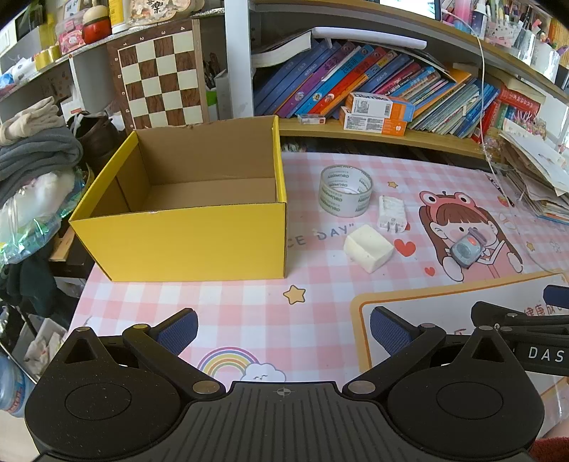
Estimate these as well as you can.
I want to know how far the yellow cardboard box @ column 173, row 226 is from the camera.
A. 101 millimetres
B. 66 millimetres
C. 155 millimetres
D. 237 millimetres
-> D
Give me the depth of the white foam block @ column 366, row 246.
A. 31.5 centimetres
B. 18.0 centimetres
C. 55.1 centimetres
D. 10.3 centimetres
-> A
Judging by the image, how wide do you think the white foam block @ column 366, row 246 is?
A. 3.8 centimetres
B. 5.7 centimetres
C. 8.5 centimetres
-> B
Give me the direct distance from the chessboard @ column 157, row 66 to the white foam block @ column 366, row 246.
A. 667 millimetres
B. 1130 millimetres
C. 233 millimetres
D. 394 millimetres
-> D
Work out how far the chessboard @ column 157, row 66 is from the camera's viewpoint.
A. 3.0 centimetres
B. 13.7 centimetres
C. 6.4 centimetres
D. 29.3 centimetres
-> D
